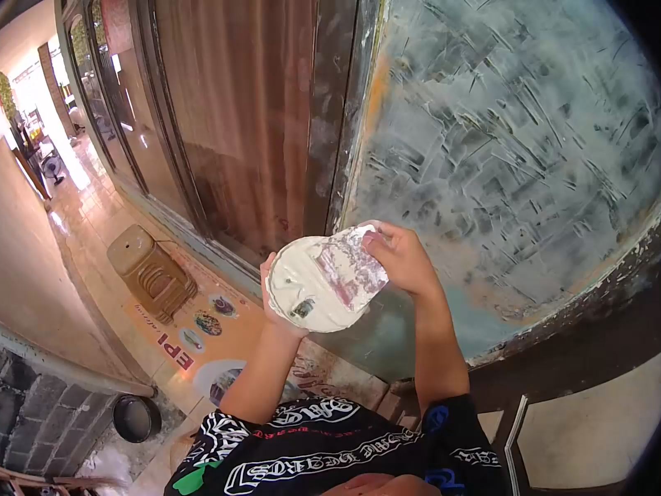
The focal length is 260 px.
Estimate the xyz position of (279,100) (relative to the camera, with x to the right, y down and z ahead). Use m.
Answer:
(-0.160, -0.495, 0.737)

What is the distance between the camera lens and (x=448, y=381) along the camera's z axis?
34.2 cm

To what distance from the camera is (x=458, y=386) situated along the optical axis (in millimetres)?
338

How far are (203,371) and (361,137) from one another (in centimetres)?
151.9

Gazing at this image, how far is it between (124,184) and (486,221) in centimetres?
245.9

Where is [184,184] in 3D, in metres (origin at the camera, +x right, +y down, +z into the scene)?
(-0.638, -0.288, 0.965)

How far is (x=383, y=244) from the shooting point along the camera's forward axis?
369 mm

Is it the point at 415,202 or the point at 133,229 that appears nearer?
the point at 415,202

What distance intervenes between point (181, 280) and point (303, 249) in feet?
4.435

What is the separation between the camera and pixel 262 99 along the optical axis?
711 mm

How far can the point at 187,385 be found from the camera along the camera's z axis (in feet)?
3.980

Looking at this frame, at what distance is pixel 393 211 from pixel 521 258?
290 mm

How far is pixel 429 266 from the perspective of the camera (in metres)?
0.345

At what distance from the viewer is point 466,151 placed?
13.49 inches

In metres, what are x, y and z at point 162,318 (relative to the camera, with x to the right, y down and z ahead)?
(-1.080, 0.458, 1.336)

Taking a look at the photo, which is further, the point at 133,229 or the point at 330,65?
the point at 133,229

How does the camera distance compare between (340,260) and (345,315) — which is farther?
(340,260)

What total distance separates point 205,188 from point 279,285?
1084 mm

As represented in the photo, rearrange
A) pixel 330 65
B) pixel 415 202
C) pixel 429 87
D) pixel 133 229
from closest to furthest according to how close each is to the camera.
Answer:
pixel 429 87, pixel 330 65, pixel 415 202, pixel 133 229

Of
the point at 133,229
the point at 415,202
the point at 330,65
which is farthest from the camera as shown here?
the point at 133,229

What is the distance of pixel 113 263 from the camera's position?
3.279 ft

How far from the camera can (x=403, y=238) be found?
13.91 inches

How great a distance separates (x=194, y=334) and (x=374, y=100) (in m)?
1.619
